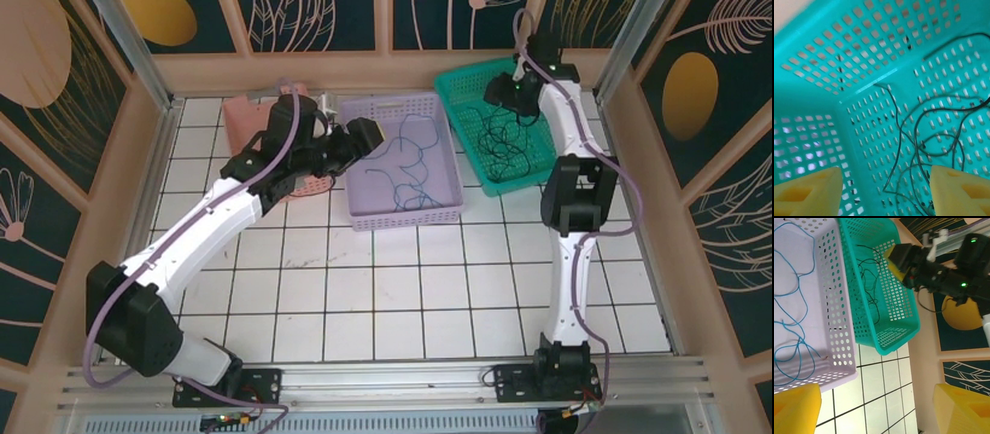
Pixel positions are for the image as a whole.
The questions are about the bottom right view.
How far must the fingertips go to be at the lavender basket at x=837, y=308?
12 inches
